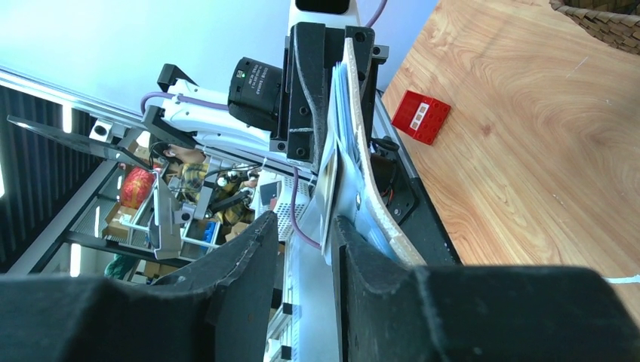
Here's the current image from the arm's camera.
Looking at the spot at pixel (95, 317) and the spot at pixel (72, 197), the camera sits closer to the spot at pixel (95, 317).
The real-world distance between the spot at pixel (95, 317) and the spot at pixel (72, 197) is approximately 206.5in.
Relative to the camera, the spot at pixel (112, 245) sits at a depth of 161.1in.
